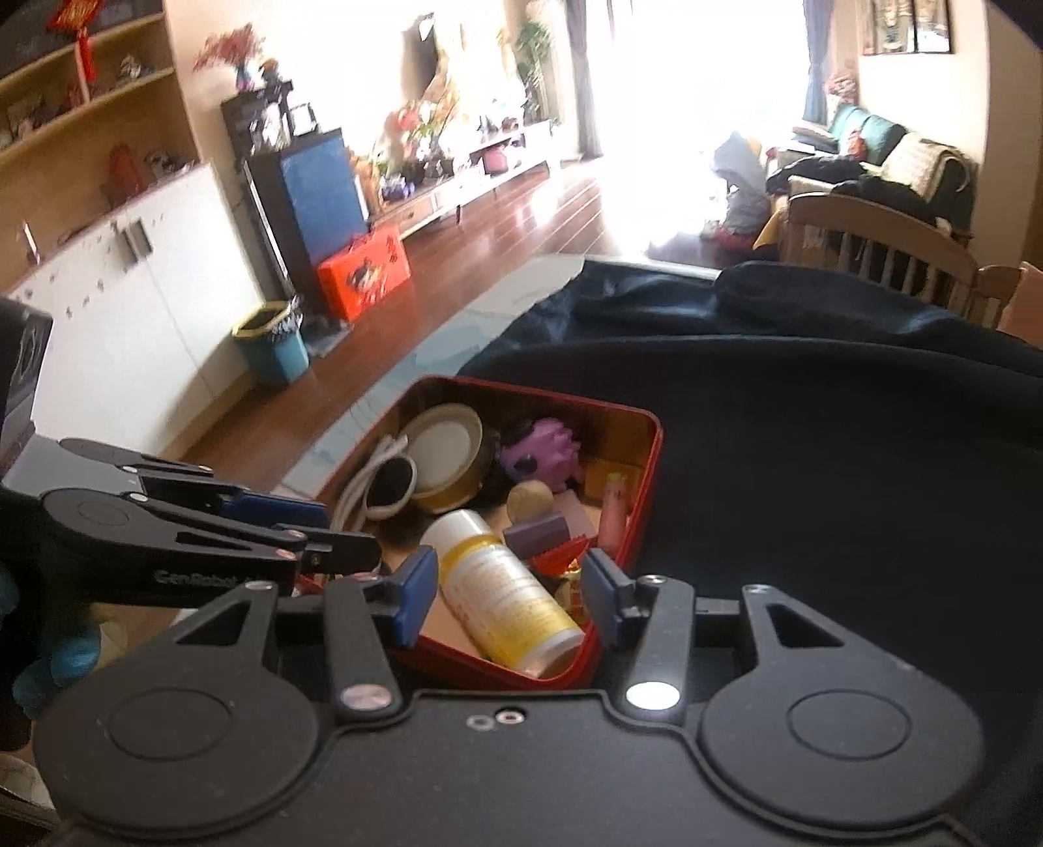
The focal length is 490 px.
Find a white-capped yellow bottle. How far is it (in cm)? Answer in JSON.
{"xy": [505, 610], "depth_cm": 22.4}
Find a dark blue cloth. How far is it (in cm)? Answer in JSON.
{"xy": [852, 457], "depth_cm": 31.6}
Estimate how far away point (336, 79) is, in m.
1.989
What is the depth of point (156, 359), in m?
1.411
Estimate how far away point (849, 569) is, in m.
0.255
